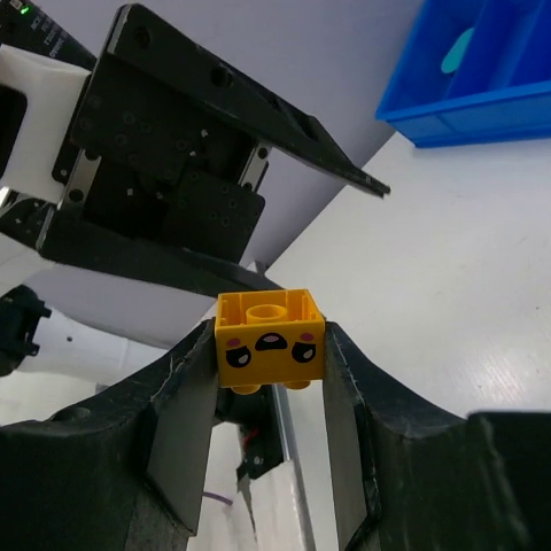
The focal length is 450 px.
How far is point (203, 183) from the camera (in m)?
0.215
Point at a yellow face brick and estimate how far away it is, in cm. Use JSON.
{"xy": [270, 332], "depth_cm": 13.0}
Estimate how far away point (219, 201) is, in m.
0.224
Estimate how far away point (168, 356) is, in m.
0.108
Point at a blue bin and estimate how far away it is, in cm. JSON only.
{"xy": [550, 68], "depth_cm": 49.2}
